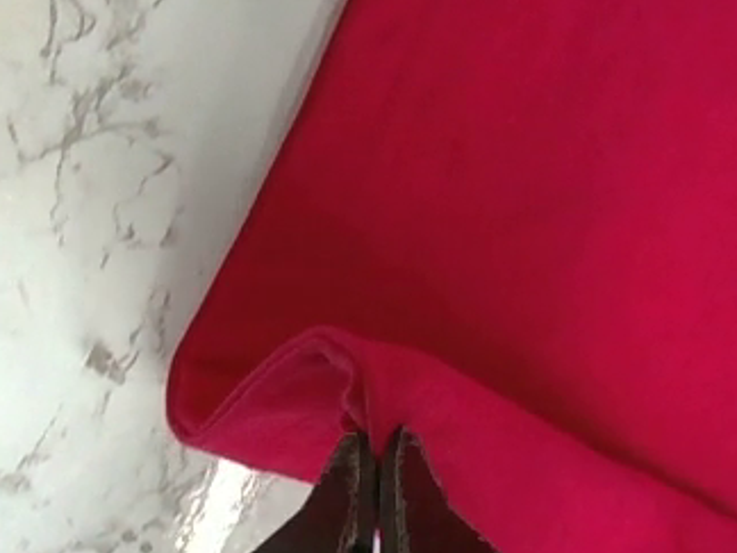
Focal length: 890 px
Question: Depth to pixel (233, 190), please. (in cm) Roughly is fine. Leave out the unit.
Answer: 20

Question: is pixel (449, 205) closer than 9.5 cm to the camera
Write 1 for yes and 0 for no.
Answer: 0

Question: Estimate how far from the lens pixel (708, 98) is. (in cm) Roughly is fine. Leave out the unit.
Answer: 22

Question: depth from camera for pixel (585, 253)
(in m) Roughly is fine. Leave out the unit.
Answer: 0.23

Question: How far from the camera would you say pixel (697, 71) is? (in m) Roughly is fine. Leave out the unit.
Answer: 0.22

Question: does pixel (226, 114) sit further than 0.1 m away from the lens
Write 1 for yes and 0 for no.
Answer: 1

